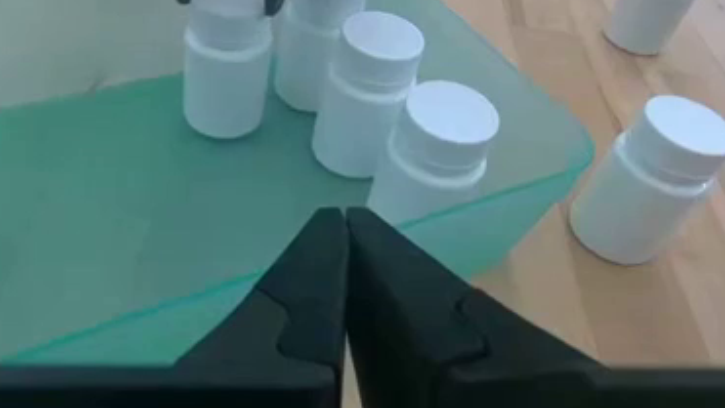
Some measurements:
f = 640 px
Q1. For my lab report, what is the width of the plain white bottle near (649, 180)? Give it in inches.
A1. 1.5 in.

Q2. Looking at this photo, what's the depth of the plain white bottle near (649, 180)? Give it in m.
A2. 0.258 m.

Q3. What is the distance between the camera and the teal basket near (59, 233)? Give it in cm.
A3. 26.5 cm.

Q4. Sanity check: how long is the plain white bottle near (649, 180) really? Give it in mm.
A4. 77 mm.

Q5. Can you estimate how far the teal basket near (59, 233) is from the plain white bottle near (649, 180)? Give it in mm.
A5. 243 mm.

